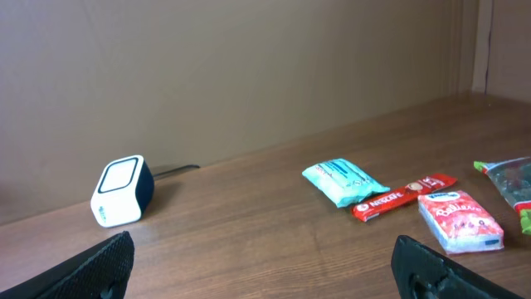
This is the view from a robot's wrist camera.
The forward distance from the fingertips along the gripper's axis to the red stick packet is 0.227m.
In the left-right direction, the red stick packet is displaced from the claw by 0.175m to the right.
